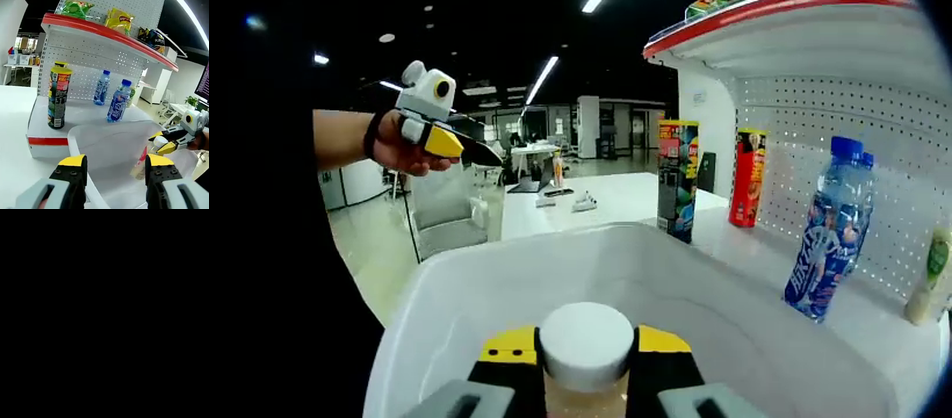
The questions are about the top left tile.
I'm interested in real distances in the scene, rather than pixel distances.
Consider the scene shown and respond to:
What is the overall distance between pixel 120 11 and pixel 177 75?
17.103ft

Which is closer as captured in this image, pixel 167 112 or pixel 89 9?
pixel 89 9

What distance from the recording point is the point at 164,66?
583 mm

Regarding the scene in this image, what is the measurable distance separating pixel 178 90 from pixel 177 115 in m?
2.689

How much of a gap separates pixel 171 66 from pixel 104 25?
1.360 ft

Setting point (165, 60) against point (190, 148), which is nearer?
point (190, 148)

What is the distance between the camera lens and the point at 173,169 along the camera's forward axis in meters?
0.063

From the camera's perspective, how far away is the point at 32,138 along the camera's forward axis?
0.964 feet

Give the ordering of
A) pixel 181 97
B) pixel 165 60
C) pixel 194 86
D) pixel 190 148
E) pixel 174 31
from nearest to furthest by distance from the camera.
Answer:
pixel 190 148 < pixel 165 60 < pixel 174 31 < pixel 194 86 < pixel 181 97

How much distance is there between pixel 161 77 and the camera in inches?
156.70

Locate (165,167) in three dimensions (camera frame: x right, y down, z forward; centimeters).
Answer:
(4.8, 5.2, 7.0)

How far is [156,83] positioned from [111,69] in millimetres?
3982

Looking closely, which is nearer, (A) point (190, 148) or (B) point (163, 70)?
(A) point (190, 148)

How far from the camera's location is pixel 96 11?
0.475m

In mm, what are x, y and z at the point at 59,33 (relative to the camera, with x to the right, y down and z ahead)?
(-250, -370, 463)

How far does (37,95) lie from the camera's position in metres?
0.577

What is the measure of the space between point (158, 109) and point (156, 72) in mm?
1565

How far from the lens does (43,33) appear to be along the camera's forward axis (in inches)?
144.88

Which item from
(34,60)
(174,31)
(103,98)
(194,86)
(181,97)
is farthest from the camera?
(181,97)

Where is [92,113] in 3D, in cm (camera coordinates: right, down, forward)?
(-5.8, 4.7, 55.4)

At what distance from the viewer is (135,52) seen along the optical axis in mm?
612

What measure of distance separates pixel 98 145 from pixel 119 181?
7.91 inches

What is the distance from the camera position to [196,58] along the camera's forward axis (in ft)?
10.811
